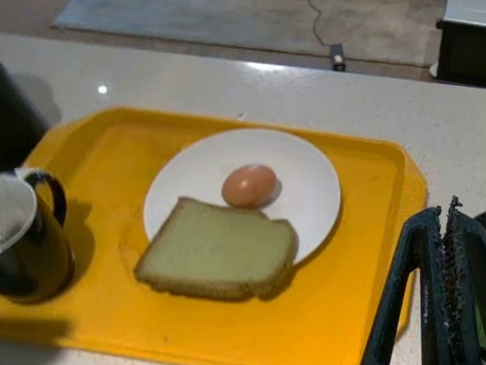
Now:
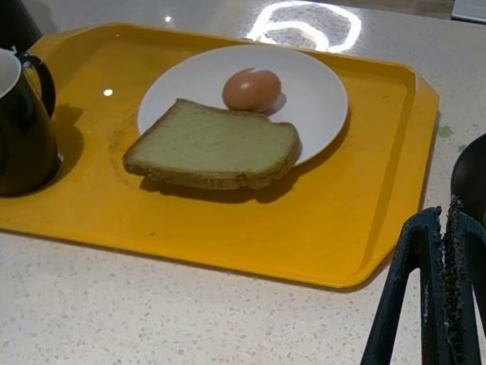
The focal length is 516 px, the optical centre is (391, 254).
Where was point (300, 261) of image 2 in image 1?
[301, 362]
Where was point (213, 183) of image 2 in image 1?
[218, 292]
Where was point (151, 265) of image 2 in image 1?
out of view
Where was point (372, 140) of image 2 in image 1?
[364, 227]
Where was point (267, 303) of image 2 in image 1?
out of view
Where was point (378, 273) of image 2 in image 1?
out of view
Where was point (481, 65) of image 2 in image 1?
[468, 135]
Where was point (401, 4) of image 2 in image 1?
out of view
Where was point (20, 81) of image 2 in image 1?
[36, 213]
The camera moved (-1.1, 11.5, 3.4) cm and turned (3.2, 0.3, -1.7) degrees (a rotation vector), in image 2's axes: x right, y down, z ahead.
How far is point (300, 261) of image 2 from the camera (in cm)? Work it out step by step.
Match in image 1: (301, 362)
Lens distortion: small
Without the rotation = (301, 362) rotated by (-3.2, -0.3, 1.7) degrees = (293, 390)
Parallax in y = 390 - 261 = 129 px
Pixels from centre = 390 - 254 = 136 px
Depth = (focal length · move down - pixels from centre · move ahead) / parallax = (516 · 11.5 - 136 · 3.4) / 129 = (5934 - 462.4) / 129 = 5471.6 / 129 = 42.4 cm
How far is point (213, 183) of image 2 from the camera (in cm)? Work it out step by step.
Match in image 1: (218, 292)
Lens distortion: small
Without the rotation = (218, 292) rotated by (-3.2, -0.3, 1.7) degrees = (213, 316)
Parallax in y = 316 - 183 = 133 px
Pixels from centre = 316 - 254 = 62 px
Depth = (focal length · move down - pixels from centre · move ahead) / parallax = (516 · 11.5 - 62 · 3.4) / 133 = (5934 - 210.8) / 133 = 5723.2 / 133 = 43.0 cm
